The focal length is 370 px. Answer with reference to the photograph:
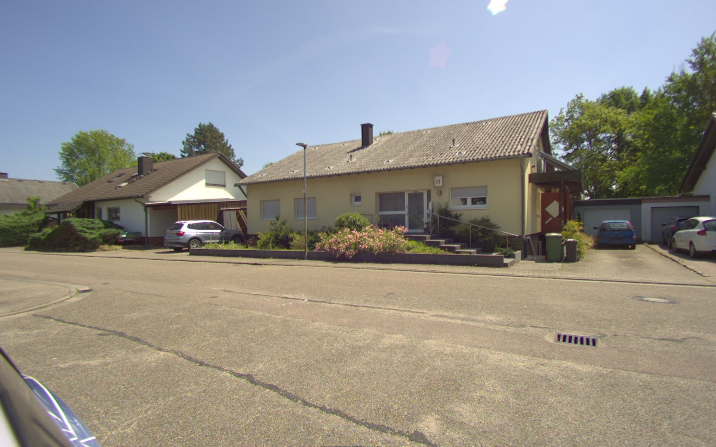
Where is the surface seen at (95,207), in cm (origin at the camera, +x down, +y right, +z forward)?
(-113, -2002, 2903)

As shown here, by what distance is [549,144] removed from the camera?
69.7 ft

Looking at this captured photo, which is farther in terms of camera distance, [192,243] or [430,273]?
[192,243]

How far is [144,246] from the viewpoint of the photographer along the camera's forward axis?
24.9 m

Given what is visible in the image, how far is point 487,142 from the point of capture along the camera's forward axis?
18.2 meters

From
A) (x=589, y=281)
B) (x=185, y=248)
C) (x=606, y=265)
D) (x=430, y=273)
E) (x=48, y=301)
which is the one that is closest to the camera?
(x=48, y=301)

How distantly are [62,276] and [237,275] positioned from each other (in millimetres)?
6257

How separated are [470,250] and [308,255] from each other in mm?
6674

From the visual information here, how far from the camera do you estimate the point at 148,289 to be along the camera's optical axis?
31.8 feet

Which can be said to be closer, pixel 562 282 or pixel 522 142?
pixel 562 282

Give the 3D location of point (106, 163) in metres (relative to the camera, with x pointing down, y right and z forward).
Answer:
(-10.59, -45.60, 68.92)

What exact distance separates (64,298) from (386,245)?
9.79 metres

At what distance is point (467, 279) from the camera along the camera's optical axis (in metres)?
11.1

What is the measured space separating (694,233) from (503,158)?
7821 mm

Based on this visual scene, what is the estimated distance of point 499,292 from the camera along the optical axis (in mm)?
8526

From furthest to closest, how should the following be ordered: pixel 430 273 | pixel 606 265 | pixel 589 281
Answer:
pixel 606 265
pixel 430 273
pixel 589 281

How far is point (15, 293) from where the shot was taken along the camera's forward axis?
927 cm

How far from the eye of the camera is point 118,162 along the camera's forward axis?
69745mm

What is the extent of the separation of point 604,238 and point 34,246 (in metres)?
34.4

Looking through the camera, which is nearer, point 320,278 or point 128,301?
point 128,301

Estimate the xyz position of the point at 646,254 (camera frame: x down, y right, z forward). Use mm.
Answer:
(1510, 14091, 17807)

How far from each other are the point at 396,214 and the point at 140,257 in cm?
1396

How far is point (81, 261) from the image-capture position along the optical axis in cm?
1870
